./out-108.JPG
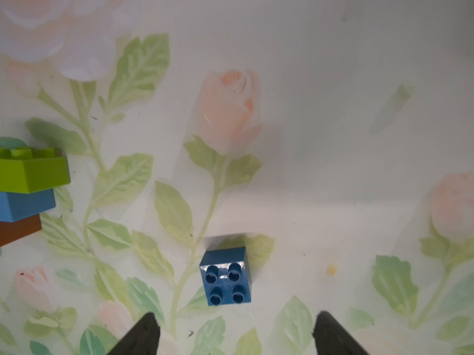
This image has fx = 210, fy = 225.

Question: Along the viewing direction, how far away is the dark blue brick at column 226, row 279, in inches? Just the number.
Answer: 5.8

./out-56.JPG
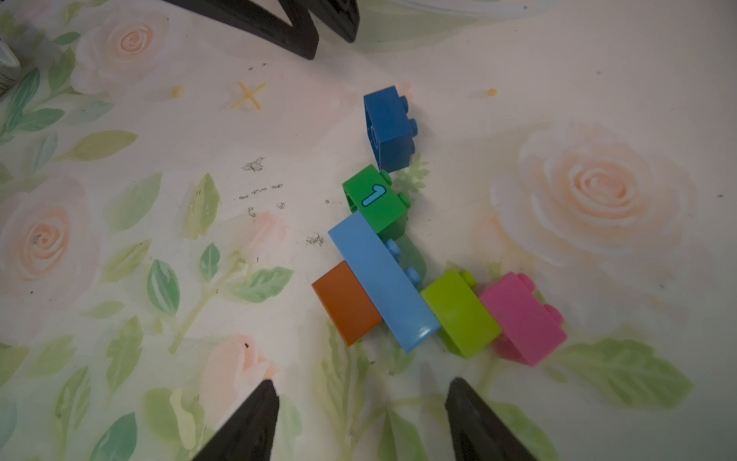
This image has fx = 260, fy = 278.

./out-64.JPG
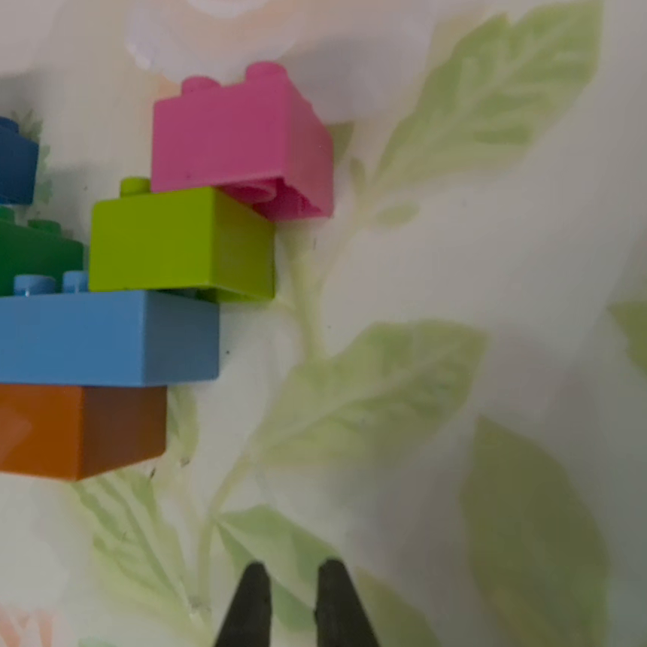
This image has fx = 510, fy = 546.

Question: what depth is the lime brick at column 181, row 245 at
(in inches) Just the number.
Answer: 4.2

